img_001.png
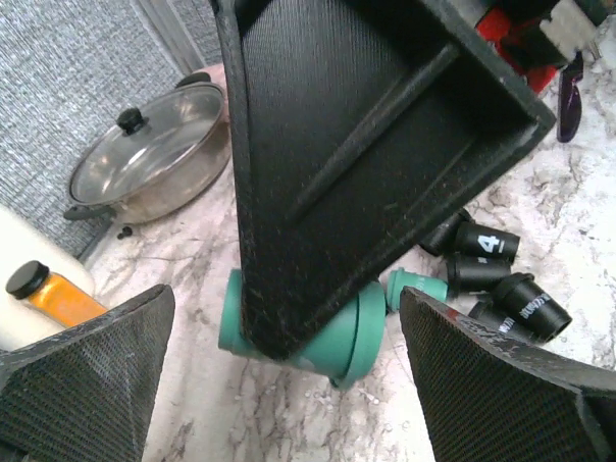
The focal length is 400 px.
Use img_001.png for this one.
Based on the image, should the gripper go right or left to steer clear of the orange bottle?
right
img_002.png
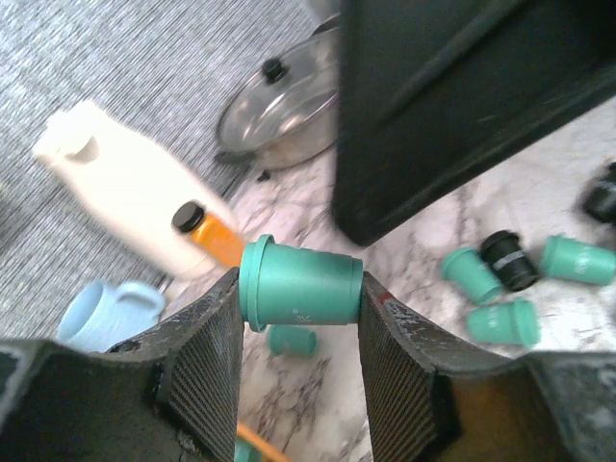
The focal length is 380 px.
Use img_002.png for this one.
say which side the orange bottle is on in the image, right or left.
left
